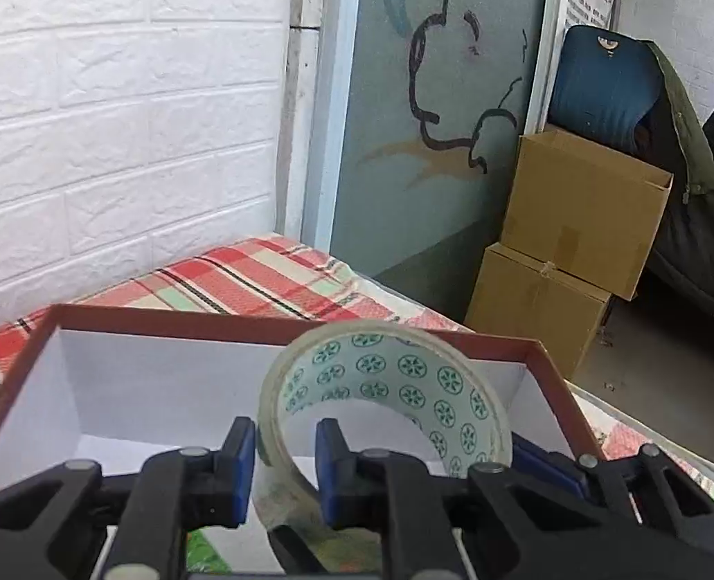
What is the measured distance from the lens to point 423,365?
176 mm

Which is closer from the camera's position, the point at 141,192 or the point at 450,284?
the point at 141,192

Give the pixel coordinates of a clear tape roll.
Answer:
(389,391)

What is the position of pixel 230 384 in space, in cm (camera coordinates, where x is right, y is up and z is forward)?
(-7.0, -5.3, 28.1)

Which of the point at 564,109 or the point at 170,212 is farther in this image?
the point at 564,109

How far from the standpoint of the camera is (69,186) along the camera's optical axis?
1.371ft

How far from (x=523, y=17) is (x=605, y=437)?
1.08 m

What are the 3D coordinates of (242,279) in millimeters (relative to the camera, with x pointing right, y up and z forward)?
(-109, 10, 484)

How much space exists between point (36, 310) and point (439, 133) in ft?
2.51

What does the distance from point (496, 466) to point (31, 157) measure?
1.451 ft

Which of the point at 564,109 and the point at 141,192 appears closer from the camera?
the point at 141,192

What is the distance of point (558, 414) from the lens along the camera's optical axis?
0.848 ft

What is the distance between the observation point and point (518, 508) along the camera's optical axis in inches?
3.07

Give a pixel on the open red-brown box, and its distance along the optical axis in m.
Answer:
(188, 322), 0.260 m

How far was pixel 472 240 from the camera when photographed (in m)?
1.28

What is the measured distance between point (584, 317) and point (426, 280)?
37.7 cm

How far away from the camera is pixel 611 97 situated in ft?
3.87

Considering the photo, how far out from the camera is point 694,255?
1198 mm

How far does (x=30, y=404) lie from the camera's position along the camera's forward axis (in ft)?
0.70
